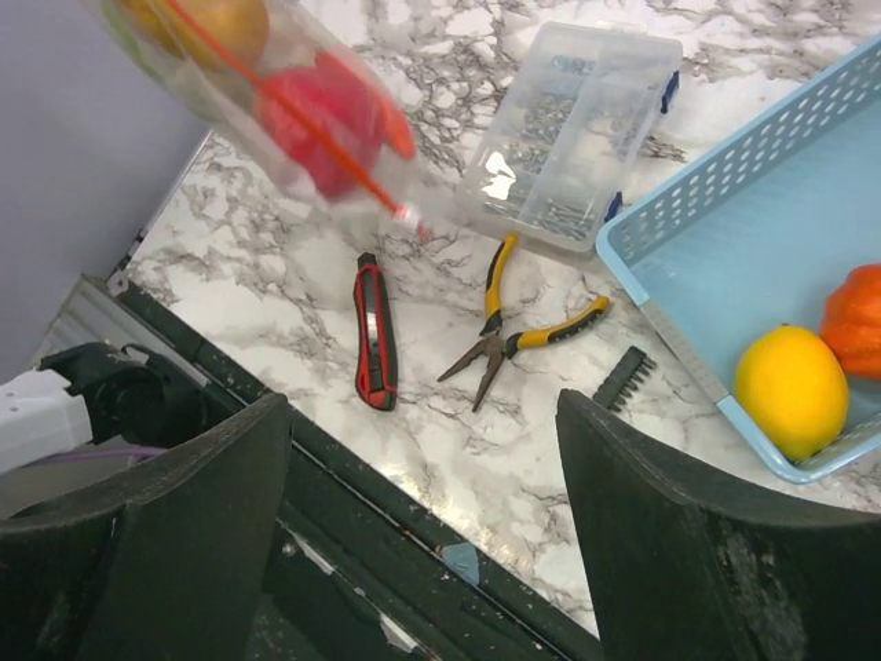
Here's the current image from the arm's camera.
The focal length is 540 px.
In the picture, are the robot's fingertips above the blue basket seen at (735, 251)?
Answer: No.
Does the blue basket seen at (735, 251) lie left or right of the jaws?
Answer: Right.
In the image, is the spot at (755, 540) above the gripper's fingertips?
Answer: No.
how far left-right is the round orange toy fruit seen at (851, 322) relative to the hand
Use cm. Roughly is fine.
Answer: Right by 27cm.
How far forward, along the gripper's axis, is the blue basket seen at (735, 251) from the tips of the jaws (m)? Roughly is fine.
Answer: 0.25m.
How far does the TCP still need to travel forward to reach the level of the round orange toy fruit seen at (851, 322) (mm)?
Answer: 142mm.
